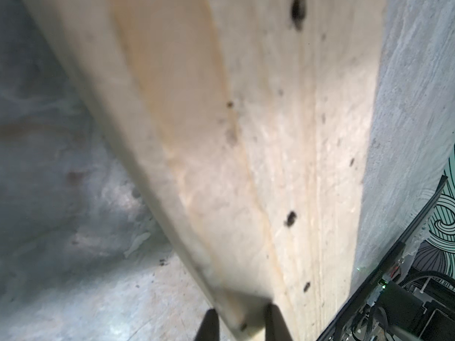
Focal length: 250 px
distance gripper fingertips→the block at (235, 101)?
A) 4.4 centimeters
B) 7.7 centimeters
B) 7.7 centimeters
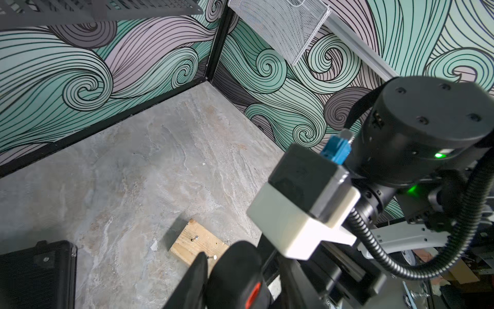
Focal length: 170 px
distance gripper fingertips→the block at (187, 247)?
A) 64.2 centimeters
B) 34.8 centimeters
B) 34.8 centimeters
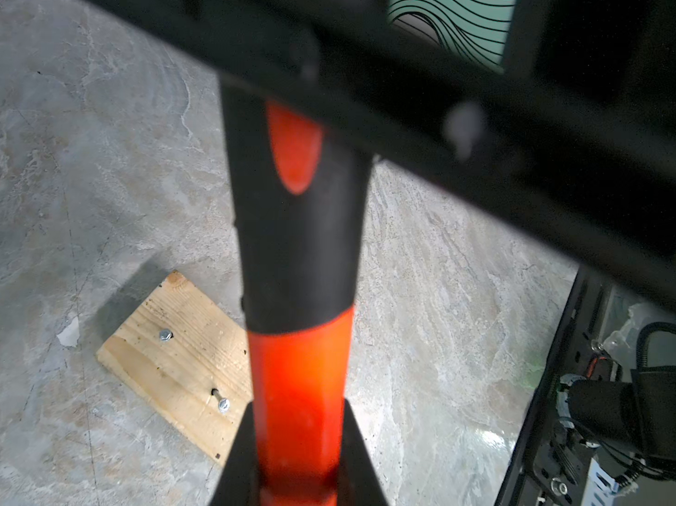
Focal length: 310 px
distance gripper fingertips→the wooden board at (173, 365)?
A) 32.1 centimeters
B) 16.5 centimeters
B) 16.5 centimeters
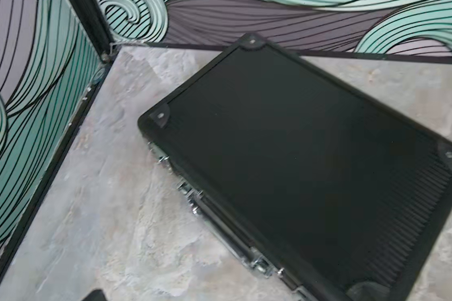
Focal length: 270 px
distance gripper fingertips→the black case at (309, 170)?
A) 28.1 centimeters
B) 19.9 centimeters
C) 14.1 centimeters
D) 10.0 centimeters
B) 19.9 centimeters
